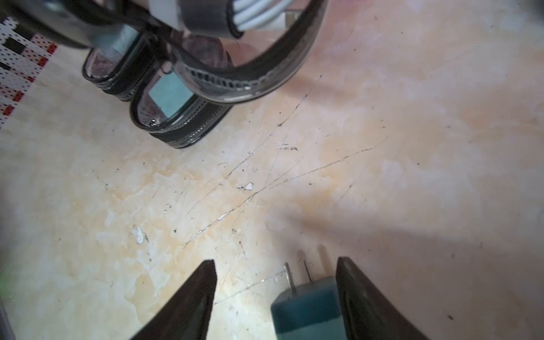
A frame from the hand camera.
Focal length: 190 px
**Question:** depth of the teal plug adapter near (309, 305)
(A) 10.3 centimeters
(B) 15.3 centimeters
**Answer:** (A)

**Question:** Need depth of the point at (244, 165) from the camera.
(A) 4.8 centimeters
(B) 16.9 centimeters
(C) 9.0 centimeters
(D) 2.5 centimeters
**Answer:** (B)

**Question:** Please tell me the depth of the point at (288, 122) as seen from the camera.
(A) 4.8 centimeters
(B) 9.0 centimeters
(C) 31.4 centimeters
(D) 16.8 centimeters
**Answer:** (D)

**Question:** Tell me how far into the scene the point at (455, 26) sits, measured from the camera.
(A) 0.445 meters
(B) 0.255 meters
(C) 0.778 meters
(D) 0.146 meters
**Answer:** (D)

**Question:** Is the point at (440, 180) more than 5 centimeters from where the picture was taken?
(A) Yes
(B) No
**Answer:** (A)

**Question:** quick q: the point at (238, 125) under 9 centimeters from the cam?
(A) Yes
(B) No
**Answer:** (B)

